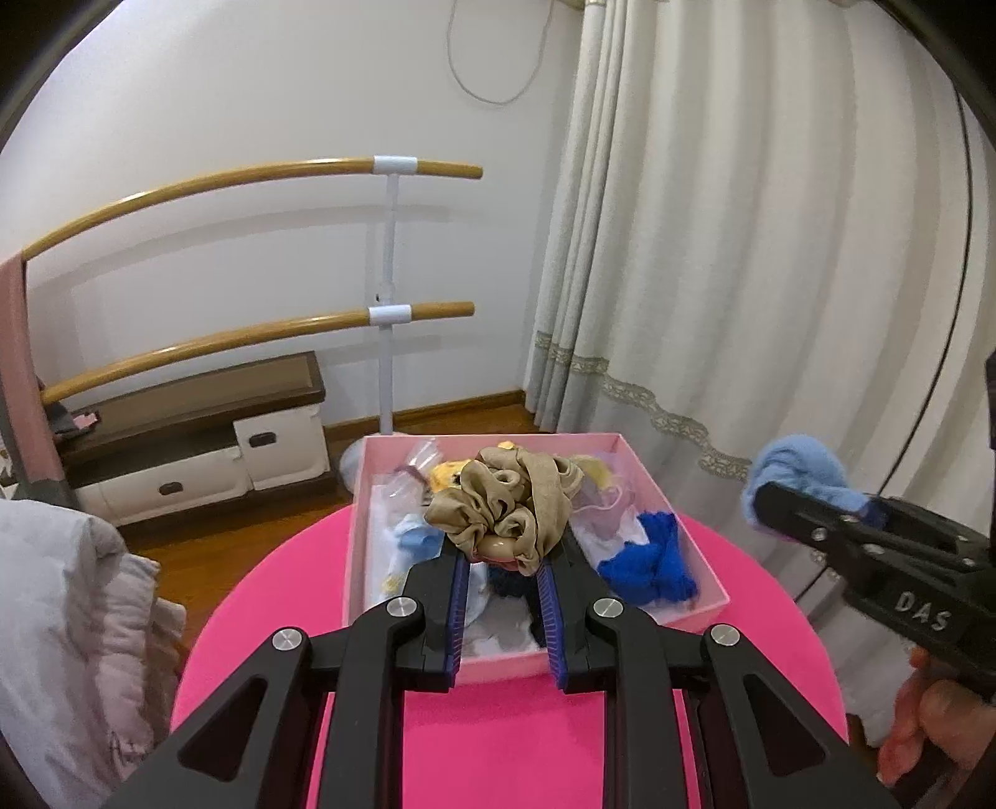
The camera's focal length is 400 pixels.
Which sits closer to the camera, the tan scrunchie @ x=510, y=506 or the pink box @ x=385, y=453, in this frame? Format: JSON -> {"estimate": "tan scrunchie"}
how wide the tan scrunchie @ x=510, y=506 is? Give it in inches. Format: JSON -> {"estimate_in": 1.2}
